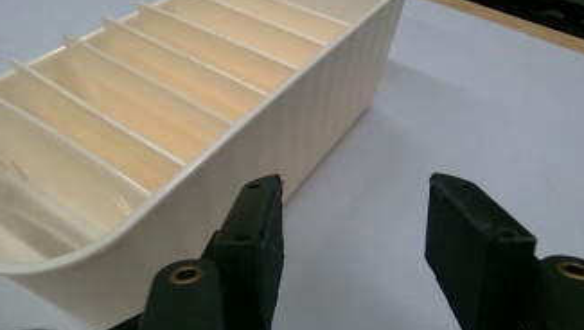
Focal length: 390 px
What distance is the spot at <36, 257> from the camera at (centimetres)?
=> 18.5
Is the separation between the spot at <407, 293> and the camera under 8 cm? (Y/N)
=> N
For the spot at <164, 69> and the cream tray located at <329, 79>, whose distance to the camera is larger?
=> spot at <164, 69>
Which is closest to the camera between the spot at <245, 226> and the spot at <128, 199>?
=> spot at <245, 226>
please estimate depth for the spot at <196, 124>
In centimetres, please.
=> 18.5
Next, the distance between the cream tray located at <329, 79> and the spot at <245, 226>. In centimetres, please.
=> 11.2
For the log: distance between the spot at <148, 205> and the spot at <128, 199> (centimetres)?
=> 5.6
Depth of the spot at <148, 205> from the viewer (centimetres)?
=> 10.4
